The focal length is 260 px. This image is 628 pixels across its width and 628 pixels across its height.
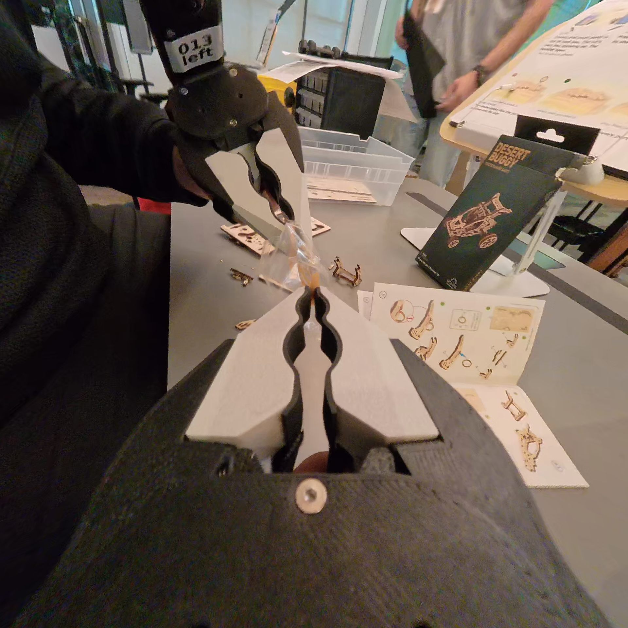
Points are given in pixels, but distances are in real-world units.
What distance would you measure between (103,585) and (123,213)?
1.592 feet

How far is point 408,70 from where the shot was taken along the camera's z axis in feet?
4.239

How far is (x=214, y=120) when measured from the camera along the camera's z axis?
0.194 m

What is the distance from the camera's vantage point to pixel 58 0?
4.879ft

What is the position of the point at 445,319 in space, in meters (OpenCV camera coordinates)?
(0.118, 0.005, 0.236)

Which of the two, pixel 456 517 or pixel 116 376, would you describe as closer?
pixel 456 517

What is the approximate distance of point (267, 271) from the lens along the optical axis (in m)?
0.341

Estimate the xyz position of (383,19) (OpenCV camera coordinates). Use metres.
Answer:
(1.034, -4.376, 3.918)

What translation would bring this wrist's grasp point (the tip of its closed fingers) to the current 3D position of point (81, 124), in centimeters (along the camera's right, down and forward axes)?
(-21.4, -15.9, 8.9)

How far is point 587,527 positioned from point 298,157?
33.2 centimetres

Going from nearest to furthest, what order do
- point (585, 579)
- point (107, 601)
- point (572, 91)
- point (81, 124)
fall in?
1. point (107, 601)
2. point (585, 579)
3. point (81, 124)
4. point (572, 91)

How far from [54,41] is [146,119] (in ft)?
13.537

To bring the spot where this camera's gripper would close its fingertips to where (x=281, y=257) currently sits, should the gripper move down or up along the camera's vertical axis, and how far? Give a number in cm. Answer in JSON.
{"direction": "up", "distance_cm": 2.5}

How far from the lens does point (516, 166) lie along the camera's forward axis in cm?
30.2

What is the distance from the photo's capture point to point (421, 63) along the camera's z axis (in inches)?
47.31

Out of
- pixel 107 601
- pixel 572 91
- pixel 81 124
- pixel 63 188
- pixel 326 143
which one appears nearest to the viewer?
pixel 107 601

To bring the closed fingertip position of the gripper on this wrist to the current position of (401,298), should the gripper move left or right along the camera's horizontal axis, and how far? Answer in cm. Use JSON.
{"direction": "right", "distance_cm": 7.5}

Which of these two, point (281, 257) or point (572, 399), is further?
point (572, 399)

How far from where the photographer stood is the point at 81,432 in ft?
0.627

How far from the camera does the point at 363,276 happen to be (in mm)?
373

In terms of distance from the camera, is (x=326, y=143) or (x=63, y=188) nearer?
(x=63, y=188)

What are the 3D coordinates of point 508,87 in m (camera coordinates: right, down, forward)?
(0.293, -0.340, 0.397)

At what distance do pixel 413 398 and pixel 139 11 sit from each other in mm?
3302

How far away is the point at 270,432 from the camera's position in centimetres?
6.8

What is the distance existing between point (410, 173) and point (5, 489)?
1049 mm

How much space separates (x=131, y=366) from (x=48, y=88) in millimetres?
250

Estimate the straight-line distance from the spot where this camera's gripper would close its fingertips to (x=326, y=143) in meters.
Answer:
0.654
